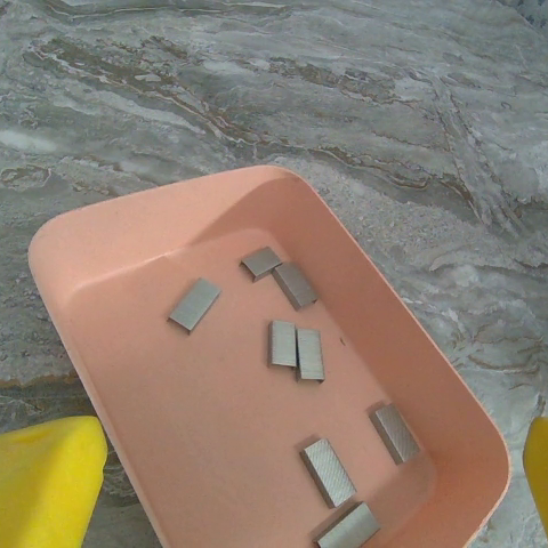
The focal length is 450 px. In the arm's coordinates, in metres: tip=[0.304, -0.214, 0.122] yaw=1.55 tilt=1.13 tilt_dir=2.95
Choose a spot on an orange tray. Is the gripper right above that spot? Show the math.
Orange tray: pixel (209, 425)
Where the gripper would land: (223, 520)
Gap right in the image ≈ -0.010 m
Gap up in the image ≈ 0.036 m
Image right, in the arm's axes = (cos(yaw), sin(yaw)) = (cos(1.55), sin(1.55)) = (0.021, 1.000)
Image up, in the arm's axes = (-sin(yaw), cos(yaw)) = (-1.000, 0.021)
Move = gap right × image right + gap up × image up = -0.010 × (0.021, 1.000) + 0.036 × (-1.000, 0.021) = (-0.036, -0.009) m
Goal = tip + move = (0.304, -0.214) + (-0.036, -0.009) = (0.268, -0.223) m
Length of the move = √((-0.036)² + (-0.009)²) = 0.037 m
Lined up (within 0.02 m)? 0.037 ≥ 0.02, so no
